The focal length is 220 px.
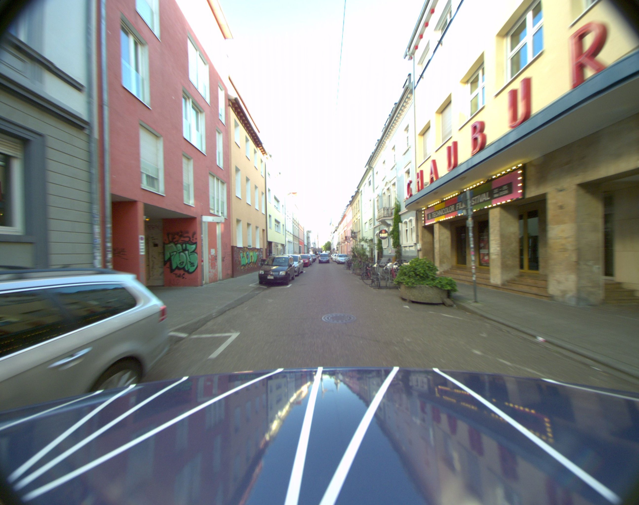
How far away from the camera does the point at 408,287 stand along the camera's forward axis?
688 cm

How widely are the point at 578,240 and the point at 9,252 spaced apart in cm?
1197

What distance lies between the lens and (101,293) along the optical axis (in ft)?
7.50

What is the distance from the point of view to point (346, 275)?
16.3m

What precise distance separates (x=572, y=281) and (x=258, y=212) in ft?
59.9

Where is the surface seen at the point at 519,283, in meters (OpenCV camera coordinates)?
(6.75, 0.97, 7.62)

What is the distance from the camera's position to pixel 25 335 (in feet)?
5.14

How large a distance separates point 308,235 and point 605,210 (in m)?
73.2

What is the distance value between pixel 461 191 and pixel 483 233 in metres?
3.69

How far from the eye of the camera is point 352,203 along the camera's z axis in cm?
4583

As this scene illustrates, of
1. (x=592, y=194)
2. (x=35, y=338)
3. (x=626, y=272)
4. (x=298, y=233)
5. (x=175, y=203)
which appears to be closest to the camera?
(x=35, y=338)

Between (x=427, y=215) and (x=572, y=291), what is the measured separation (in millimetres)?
8218

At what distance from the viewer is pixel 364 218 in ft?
111

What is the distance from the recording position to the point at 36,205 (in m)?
4.46

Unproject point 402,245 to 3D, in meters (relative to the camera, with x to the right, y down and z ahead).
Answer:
(6.35, -0.72, 17.50)

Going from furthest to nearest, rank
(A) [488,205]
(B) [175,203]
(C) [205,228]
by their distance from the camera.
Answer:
(C) [205,228]
(B) [175,203]
(A) [488,205]

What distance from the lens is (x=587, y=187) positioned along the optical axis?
5.14 metres

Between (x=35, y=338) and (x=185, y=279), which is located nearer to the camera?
(x=35, y=338)

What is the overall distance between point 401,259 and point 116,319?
17733 millimetres

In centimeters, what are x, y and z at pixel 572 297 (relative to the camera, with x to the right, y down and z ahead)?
(612, 104, 545)

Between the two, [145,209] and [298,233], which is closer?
[145,209]

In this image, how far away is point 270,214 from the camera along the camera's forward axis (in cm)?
2319

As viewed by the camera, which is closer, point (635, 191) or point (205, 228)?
point (635, 191)
